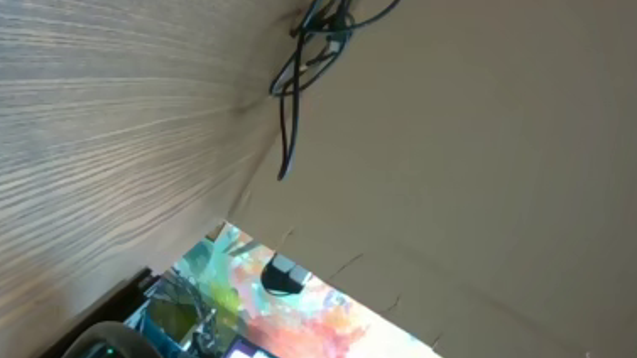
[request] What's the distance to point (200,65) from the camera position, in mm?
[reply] roughly 371 mm
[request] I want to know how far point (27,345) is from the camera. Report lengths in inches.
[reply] roughly 14.7 in
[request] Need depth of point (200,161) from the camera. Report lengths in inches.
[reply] roughly 21.2 in
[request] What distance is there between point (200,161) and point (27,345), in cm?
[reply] roughly 23.4 cm
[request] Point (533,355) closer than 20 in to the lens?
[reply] nope
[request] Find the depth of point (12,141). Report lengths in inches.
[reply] roughly 8.3 in
